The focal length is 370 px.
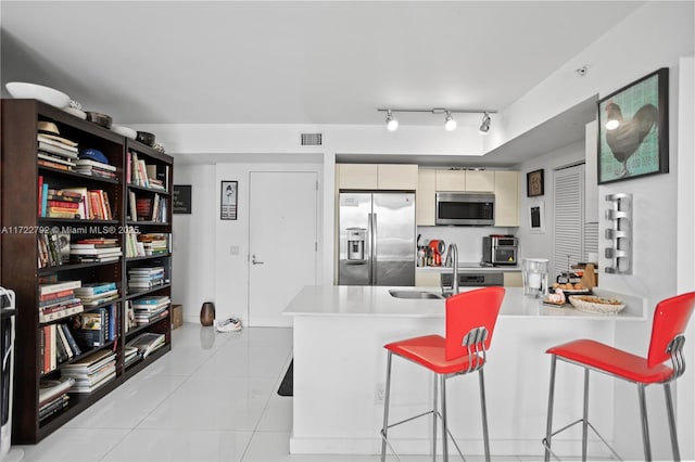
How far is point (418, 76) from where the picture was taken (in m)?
2.81

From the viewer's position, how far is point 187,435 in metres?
2.27

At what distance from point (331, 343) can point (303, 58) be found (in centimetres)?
189

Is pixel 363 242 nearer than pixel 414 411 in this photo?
No

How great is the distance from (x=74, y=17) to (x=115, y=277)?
1910 mm

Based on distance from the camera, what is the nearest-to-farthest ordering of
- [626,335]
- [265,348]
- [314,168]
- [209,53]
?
[626,335] < [209,53] < [265,348] < [314,168]

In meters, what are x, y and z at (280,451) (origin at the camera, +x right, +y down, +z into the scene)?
(-0.38, 1.27, 2.13)

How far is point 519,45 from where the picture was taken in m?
2.34

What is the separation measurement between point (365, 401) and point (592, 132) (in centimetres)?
219

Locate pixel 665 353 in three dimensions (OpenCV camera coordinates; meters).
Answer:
(1.24, 0.48, 1.45)

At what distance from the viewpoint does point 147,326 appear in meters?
3.75

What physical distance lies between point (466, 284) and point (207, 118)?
3420mm

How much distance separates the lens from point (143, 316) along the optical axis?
3.49 m

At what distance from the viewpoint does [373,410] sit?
216 cm

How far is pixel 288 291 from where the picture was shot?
489 cm

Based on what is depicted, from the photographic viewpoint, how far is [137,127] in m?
4.18

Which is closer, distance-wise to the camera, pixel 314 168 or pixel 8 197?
pixel 8 197

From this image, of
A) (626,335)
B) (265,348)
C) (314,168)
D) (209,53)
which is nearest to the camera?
(626,335)

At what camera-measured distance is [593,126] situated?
7.70 ft

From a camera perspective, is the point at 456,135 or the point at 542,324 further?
the point at 456,135

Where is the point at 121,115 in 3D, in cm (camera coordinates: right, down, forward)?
(-233, -119, 383)

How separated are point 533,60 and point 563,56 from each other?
0.58 feet

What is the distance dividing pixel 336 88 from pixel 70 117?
1.89 metres
